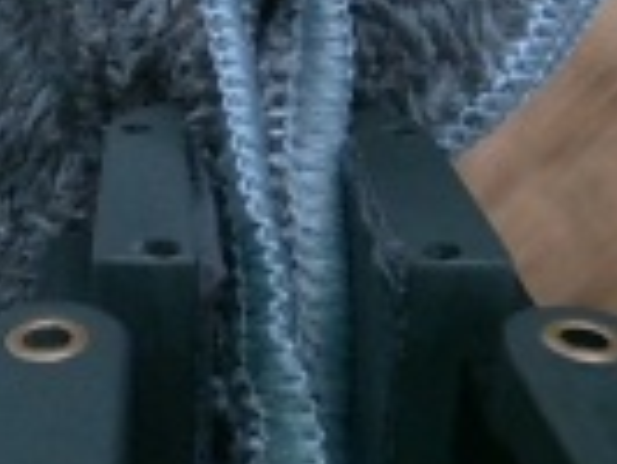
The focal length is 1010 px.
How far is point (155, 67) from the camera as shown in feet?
0.375

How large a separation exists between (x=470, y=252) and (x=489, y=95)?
0.144 ft

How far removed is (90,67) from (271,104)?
0.029m

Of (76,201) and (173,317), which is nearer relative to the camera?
(173,317)

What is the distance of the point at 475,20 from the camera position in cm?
12.5

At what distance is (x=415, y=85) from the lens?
11.8 centimetres

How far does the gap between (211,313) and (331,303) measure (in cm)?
1.3

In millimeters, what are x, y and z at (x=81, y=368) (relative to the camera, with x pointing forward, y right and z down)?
(72, -17, 10)

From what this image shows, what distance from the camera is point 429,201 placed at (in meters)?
0.092

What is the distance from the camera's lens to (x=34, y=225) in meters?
0.120

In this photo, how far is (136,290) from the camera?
83 mm

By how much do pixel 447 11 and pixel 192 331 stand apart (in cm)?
5.8

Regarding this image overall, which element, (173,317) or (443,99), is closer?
(173,317)

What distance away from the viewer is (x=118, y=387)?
0.231 feet

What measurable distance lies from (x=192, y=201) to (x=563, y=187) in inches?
9.30

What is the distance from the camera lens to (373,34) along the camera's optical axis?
0.116 metres

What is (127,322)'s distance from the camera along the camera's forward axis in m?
0.083

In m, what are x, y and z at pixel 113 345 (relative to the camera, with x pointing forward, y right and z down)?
(0.075, -0.015, 0.008)

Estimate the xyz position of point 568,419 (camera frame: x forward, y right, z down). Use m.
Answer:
(0.069, 0.017, 0.012)
